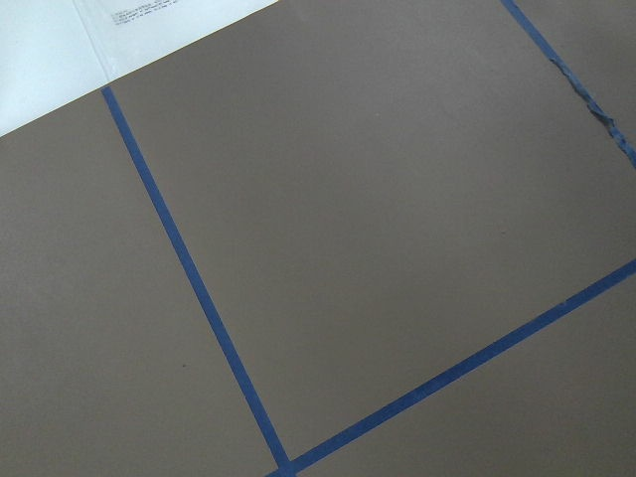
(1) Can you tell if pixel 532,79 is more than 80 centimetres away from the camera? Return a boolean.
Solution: false
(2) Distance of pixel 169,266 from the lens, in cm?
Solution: 41.3 centimetres.
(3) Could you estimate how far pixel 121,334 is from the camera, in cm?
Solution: That's 40.0 centimetres.
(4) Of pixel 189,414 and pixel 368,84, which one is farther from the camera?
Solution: My answer is pixel 368,84.
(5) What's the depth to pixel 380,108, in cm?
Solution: 44.5 centimetres.
